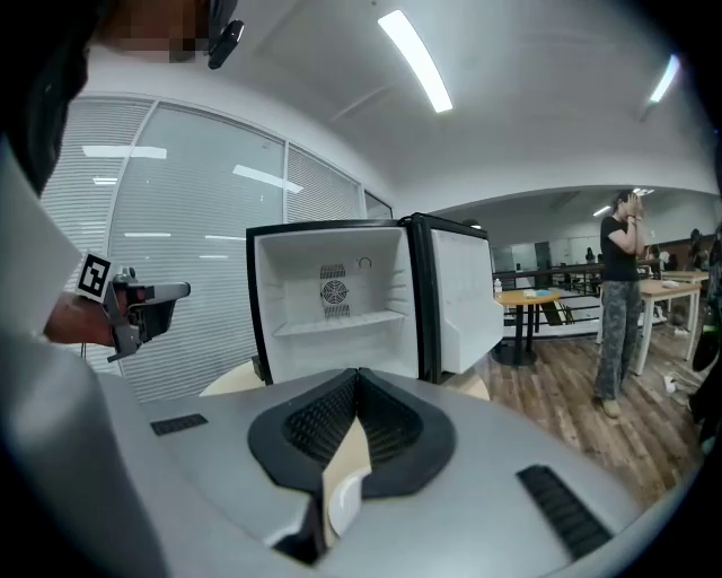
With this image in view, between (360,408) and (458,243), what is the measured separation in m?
0.530

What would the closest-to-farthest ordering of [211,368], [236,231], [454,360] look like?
[454,360] < [211,368] < [236,231]

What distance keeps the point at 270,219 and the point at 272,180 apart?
33.8cm

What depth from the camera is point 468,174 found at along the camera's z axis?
202.3 cm

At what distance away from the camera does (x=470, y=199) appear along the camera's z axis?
2087 millimetres

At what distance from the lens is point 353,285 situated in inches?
24.29

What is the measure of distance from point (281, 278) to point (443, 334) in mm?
523

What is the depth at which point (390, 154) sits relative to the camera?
8.322 feet

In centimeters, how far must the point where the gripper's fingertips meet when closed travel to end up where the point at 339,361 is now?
53.0

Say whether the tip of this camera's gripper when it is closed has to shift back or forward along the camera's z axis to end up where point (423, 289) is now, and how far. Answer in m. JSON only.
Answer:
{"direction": "forward", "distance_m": 0.297}

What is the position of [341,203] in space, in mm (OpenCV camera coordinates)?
(-201, -902, 1711)

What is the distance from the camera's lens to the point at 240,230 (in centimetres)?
92.4

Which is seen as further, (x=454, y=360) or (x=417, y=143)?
(x=417, y=143)

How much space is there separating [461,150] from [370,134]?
1434 millimetres

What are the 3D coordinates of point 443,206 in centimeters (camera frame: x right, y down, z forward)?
(130.1, -127.3, 234.4)

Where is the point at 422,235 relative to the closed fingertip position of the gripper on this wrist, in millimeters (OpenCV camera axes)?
(159, -181, 285)

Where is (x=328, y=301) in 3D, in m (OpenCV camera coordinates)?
(-0.110, 0.049, 0.594)

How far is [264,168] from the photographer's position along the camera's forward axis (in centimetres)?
103.3

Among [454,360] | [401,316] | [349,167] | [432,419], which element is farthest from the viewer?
[349,167]

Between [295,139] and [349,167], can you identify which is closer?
[295,139]

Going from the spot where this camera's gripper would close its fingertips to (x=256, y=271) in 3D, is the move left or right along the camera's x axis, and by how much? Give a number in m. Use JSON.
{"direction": "left", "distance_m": 0.232}

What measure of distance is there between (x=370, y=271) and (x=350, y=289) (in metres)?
0.101

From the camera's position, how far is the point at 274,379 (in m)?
0.363

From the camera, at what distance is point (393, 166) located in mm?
2705

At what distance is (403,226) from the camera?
0.432m

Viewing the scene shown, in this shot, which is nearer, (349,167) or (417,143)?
(349,167)

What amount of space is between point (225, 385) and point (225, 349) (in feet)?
1.228
